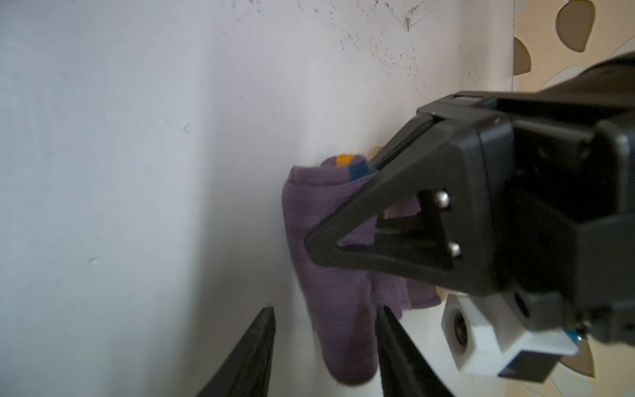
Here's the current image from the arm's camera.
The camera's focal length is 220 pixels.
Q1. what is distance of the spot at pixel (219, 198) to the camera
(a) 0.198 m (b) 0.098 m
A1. (b)

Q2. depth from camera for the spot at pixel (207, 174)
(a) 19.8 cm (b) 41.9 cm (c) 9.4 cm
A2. (c)

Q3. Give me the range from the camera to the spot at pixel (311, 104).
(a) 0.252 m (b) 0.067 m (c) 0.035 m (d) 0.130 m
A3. (d)

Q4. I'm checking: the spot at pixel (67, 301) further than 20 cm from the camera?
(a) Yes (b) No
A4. (b)

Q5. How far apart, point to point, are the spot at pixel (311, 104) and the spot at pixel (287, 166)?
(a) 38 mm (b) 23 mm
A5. (a)

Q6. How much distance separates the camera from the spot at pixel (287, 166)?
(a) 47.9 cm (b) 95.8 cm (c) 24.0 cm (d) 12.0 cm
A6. (d)

